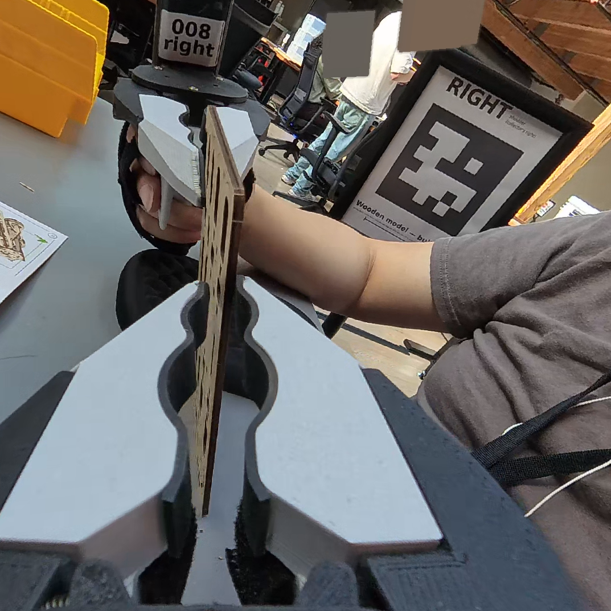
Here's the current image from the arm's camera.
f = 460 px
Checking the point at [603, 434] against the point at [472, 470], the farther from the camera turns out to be the point at [603, 434].
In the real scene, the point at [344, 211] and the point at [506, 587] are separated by 79.7cm, point to point.
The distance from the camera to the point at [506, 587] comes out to 6.3cm.
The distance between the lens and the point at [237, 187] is 13.5cm.
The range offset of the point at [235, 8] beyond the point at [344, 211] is 115.2cm.
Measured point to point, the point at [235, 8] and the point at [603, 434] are 219.3cm apart.
